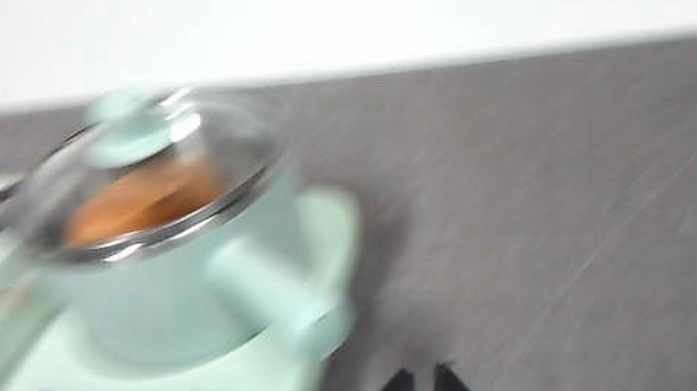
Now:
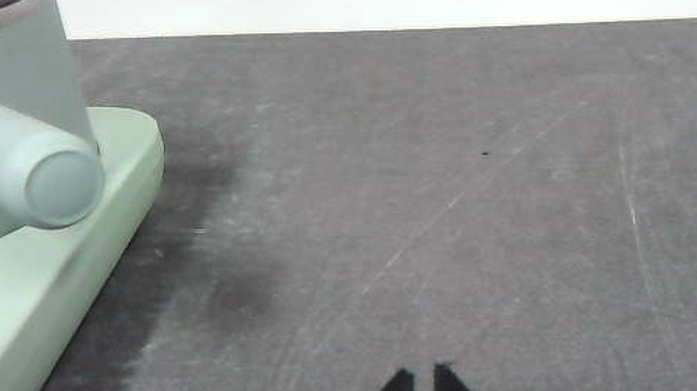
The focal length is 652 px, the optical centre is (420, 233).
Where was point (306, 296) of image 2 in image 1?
[473, 357]
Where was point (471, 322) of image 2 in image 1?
[607, 387]
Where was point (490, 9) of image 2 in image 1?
[622, 26]
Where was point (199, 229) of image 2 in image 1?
[383, 292]
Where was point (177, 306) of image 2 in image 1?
[378, 364]
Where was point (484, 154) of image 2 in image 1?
[617, 204]
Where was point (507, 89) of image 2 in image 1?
[639, 124]
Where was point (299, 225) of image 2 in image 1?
[461, 286]
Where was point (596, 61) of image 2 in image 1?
out of view
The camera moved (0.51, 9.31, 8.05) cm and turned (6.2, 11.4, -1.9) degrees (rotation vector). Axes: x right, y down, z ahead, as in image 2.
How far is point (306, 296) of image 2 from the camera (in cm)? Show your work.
Match in image 1: (473, 357)
Lens distortion: small
With the camera's turn undone = (473, 357) rotated by (-6.2, -11.4, 1.9) degrees = (337, 432)
Disparity in y = 432 - 296 = 136 px
Pixels from centre = 432 - 233 = 199 px
Depth = (focal length · move down - pixels from centre · move ahead) / disparity = (652 · 9.31 - 199 · 8.05) / 136 = (6070.12 - 1601.95) / 136 = 4468.17 / 136 = 32.9 cm
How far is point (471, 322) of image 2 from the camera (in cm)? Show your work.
Match in image 1: (607, 387)
Lens distortion: small
With the camera's turn undone = (607, 387) rotated by (-6.2, -11.4, 1.9) degrees = (470, 461)
Disparity in y = 461 - 322 = 139 px
Pixels from centre = 461 - 233 = 228 px
Depth = (focal length · move down - pixels from centre · move ahead) / disparity = (652 · 9.31 - 228 · 8.05) / 139 = (6070.12 - 1835.4) / 139 = 4234.72 / 139 = 30.5 cm
